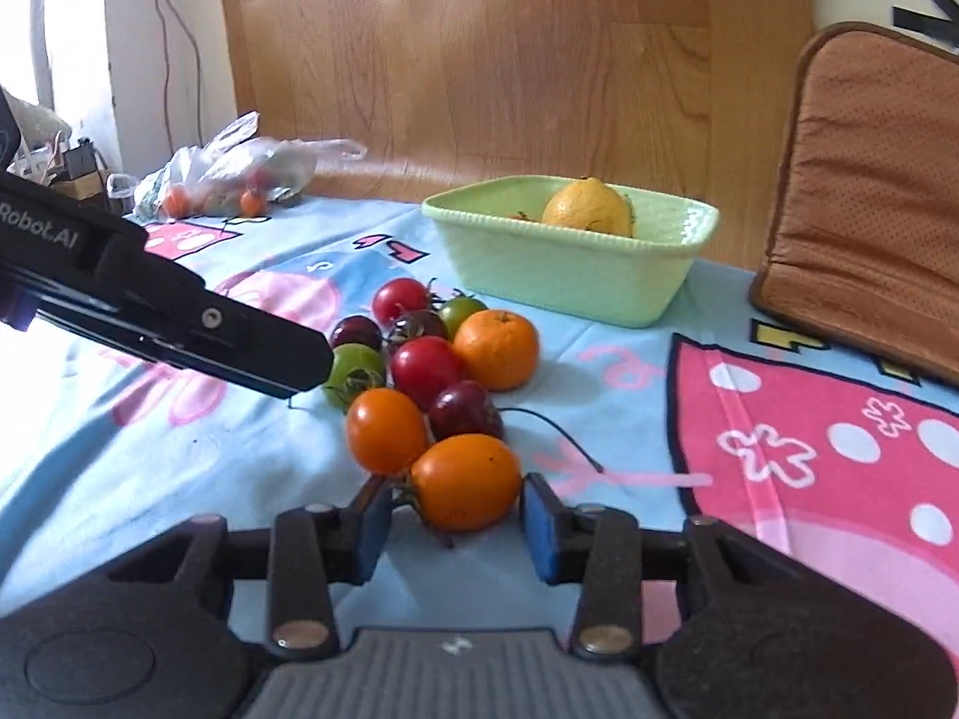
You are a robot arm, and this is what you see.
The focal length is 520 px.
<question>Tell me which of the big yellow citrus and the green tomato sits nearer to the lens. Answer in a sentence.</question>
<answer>The green tomato is closer to the camera.</answer>
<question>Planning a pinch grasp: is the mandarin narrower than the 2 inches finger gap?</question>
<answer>Yep.</answer>
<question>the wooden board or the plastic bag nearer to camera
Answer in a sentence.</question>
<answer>The wooden board is closer to the camera.</answer>
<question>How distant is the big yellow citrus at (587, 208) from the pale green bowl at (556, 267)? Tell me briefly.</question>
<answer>Best guess: 3.1 inches.</answer>
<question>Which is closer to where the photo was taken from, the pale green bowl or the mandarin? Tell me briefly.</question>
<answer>Going with the mandarin.</answer>
